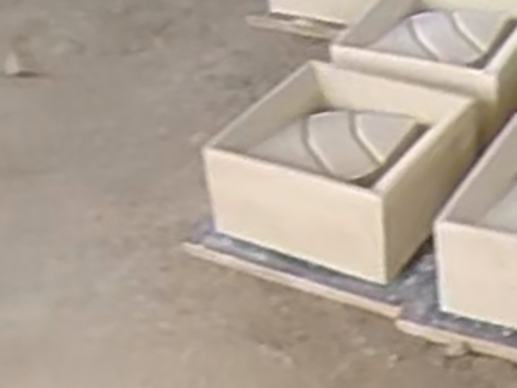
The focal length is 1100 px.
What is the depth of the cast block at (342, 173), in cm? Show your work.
Edge pixels: (218, 132), (448, 197)
Physical size ≈ 24.2 cm
Size in pixels = √((448 - 218)² + (197 - 132)²) = 239 px
Distance from the camera = focal length · physical size / size in pixels = 1100 · 24.2 / 239 = 111.4 cm
